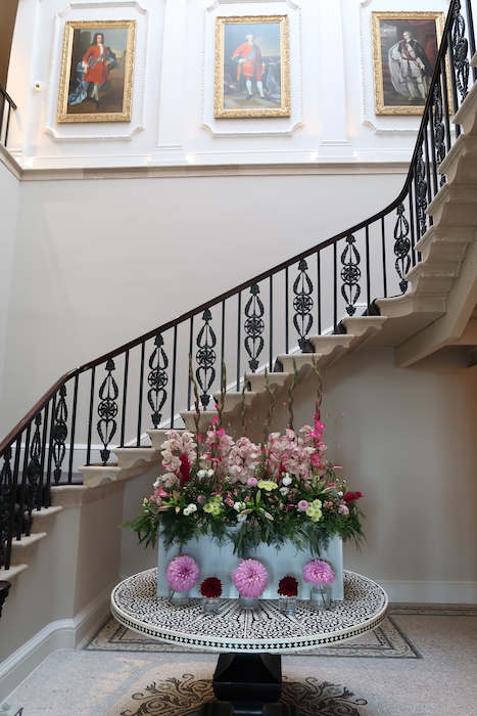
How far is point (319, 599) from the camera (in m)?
2.184
